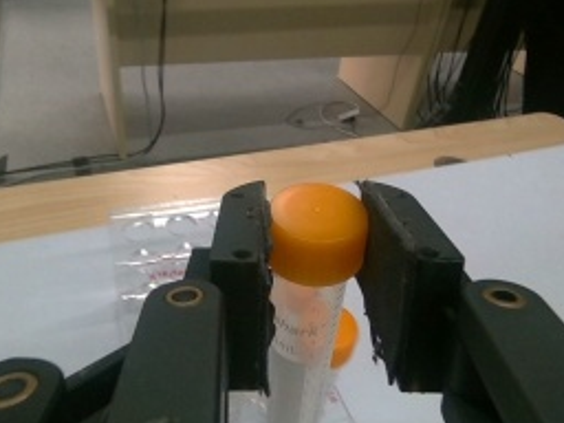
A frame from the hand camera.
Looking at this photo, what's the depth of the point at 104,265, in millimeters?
Looks like 331 mm.
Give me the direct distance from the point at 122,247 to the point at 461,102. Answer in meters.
That's roughly 1.508 m.
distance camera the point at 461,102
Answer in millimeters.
Depth: 1556 mm.
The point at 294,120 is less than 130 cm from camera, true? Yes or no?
no
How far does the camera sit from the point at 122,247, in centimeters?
Around 25.1 cm.
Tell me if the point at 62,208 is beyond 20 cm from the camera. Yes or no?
yes
